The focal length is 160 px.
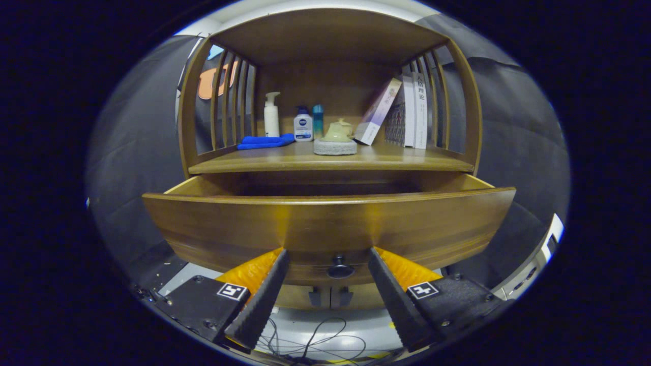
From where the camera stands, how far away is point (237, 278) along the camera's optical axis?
0.076 meters

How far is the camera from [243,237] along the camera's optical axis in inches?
4.95

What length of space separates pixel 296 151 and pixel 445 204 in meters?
0.280

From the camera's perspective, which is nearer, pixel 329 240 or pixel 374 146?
pixel 329 240

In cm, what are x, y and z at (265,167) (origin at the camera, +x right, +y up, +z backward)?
(-9.1, 2.9, -21.9)

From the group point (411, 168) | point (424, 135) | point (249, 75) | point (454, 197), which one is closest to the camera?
point (454, 197)

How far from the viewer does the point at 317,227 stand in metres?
0.123

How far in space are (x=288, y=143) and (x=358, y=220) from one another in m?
0.388

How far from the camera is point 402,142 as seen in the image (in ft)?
1.298

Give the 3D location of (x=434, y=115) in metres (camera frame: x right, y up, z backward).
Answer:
(0.265, 0.204, -0.314)

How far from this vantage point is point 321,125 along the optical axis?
19.38 inches

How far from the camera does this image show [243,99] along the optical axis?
389 mm

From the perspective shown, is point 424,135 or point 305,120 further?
point 305,120

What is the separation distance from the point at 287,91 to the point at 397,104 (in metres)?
0.369

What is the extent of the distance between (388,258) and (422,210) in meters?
0.054

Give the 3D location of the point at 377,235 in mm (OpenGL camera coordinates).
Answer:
(40, -49, -128)

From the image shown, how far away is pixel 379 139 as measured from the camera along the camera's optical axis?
20.91 inches

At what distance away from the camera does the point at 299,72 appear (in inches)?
17.14

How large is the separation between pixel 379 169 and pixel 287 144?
0.304 metres

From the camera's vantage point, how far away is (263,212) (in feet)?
0.384

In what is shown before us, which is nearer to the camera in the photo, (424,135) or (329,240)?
(329,240)

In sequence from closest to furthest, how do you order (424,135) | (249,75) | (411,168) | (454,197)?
(454,197) < (411,168) < (424,135) < (249,75)

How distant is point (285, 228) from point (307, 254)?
0.038 metres
